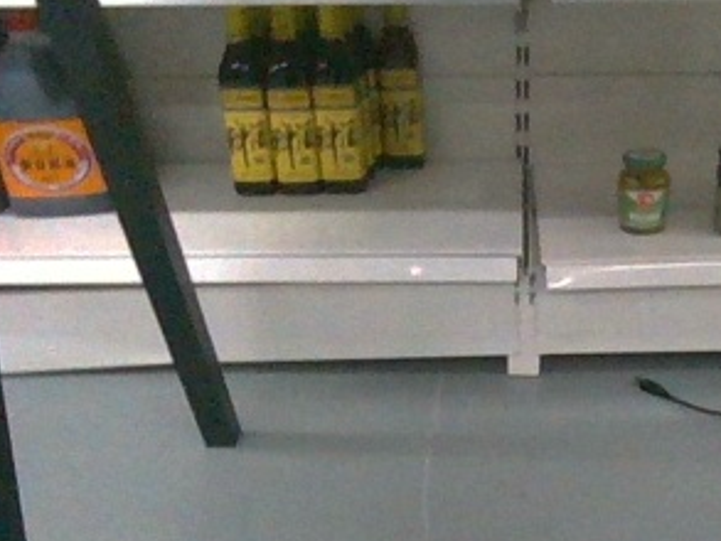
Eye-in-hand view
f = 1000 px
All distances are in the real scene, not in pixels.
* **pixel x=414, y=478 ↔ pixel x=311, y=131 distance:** 54 cm
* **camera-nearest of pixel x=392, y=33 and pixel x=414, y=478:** pixel x=414, y=478
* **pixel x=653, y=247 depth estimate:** 123 cm
